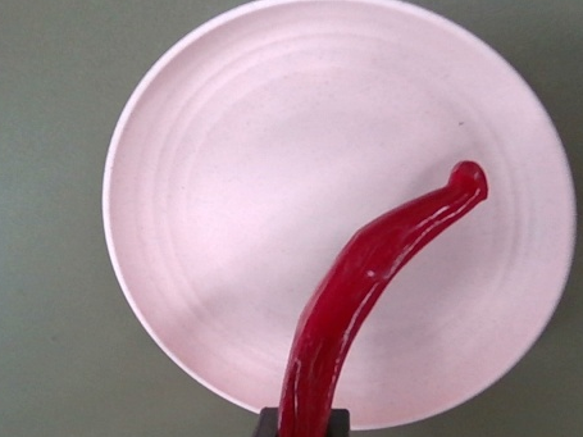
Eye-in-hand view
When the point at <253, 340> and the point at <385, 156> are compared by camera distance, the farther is the point at <253, 340>.
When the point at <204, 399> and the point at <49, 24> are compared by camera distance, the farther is the point at <204, 399>.
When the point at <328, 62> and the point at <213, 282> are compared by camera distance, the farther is the point at <213, 282>.
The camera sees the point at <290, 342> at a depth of 24.7 cm.
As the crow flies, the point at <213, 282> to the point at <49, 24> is 13.1 cm.
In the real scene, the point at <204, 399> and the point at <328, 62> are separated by 19.9 cm, point to point.
